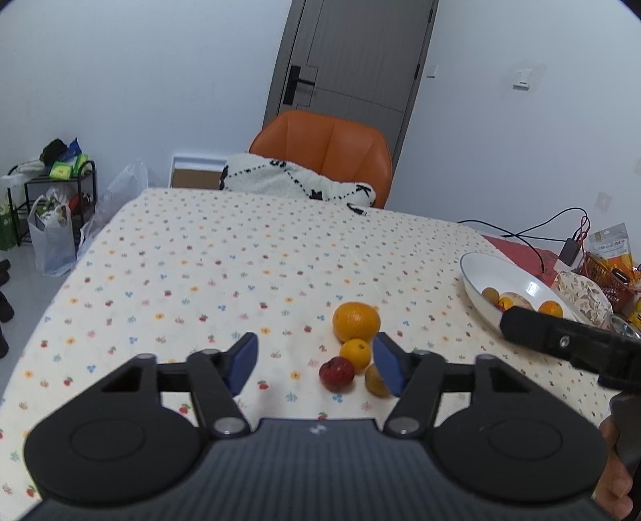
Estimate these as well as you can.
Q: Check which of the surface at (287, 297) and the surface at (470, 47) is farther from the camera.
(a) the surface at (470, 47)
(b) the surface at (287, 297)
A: (a)
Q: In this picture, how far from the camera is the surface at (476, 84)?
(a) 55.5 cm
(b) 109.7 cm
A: (b)
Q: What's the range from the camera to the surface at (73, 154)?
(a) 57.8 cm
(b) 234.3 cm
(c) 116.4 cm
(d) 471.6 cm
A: (c)
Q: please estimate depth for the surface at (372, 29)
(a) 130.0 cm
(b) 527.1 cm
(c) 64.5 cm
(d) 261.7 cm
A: (a)
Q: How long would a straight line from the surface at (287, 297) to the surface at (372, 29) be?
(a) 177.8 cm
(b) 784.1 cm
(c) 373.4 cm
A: (a)
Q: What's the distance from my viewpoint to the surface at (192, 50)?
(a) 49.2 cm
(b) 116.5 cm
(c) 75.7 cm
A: (b)
